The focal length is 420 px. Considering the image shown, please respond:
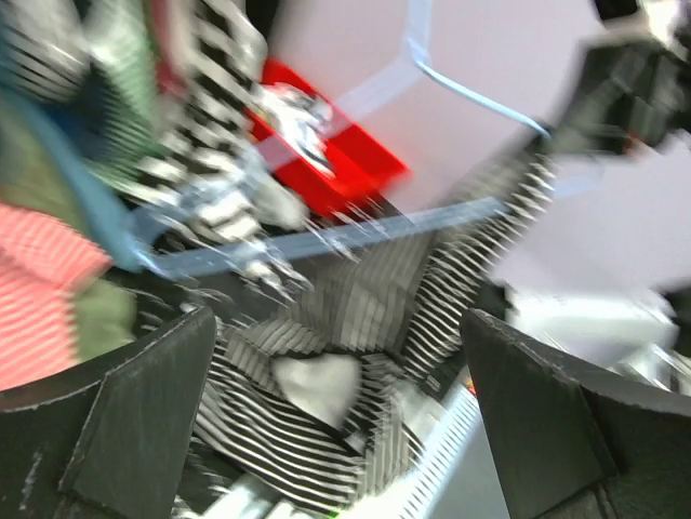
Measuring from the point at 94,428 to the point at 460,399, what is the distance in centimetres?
63.1

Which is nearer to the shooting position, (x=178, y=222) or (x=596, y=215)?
(x=178, y=222)

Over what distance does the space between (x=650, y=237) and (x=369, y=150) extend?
592 mm

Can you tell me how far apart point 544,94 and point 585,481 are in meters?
0.84

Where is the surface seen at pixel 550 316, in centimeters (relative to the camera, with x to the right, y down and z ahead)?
(27.7, 7.7, 56.4)

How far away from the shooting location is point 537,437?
9.1cm

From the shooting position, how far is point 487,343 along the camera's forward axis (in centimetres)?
12.3

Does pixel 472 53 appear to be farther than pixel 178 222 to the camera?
Yes

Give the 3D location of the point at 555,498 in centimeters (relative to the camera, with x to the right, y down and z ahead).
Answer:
(4.2, 4.8, 8.4)

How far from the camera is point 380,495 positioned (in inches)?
18.62

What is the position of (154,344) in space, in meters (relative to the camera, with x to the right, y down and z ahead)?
(-0.047, 0.021, 0.104)

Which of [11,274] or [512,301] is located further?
[512,301]

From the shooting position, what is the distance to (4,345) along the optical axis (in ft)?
1.17

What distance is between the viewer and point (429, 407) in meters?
0.60

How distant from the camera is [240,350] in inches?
20.19

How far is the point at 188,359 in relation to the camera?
0.12 meters

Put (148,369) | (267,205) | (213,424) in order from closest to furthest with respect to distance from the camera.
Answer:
1. (148,369)
2. (213,424)
3. (267,205)

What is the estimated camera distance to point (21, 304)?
0.37 meters

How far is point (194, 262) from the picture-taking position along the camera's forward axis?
0.59 metres

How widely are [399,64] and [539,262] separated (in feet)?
1.68

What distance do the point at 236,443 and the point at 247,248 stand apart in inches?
11.33

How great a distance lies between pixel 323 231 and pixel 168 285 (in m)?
0.32

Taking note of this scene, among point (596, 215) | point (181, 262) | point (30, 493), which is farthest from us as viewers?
point (596, 215)
